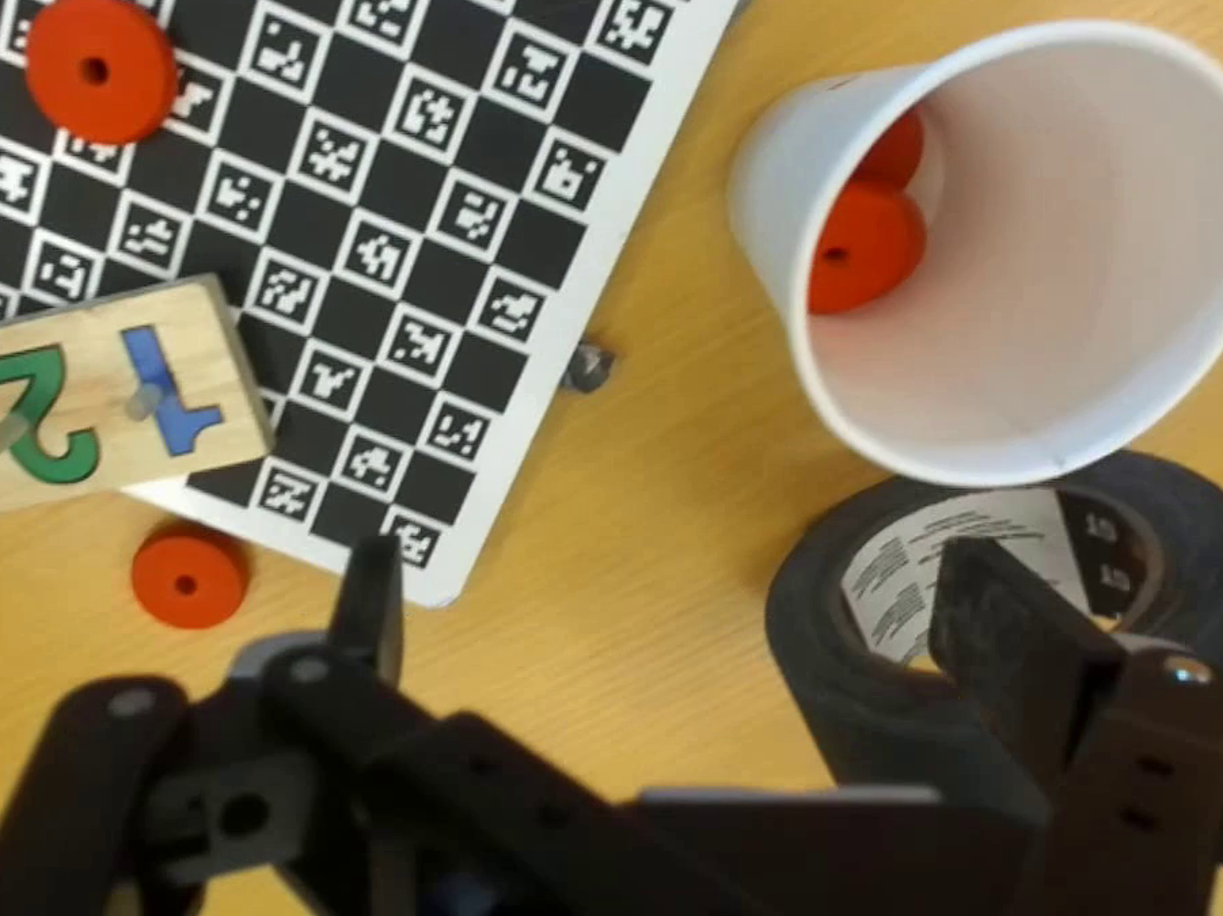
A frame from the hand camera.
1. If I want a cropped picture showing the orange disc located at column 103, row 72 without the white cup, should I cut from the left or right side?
right
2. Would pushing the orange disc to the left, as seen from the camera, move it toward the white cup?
no
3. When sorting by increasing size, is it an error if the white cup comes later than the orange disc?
no
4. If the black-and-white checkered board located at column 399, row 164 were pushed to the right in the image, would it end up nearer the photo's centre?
yes
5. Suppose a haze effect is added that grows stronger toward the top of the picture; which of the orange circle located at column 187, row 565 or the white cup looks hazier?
the white cup
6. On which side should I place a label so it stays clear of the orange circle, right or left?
right
